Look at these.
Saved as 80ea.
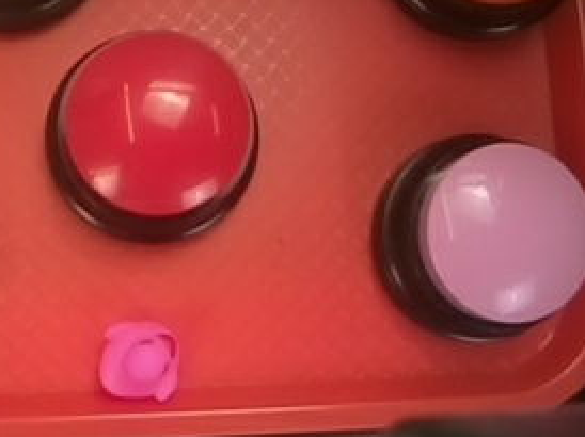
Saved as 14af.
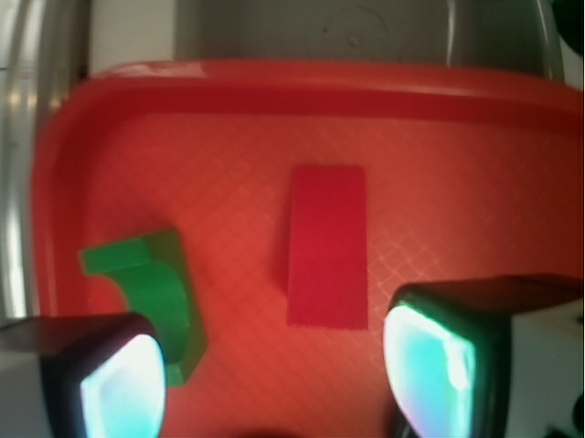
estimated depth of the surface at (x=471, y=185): 5 inches.
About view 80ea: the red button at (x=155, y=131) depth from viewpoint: 11 inches.
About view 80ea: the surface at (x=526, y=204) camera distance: 12 inches.
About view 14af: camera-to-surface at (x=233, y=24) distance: 5 inches.
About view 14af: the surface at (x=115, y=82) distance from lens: 5 inches.
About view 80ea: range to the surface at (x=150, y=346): 11 inches.
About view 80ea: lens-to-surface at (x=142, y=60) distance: 11 inches.
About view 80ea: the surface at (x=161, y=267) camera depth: 12 inches.
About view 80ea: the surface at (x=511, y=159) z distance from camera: 12 inches.
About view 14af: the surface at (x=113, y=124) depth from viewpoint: 5 inches.
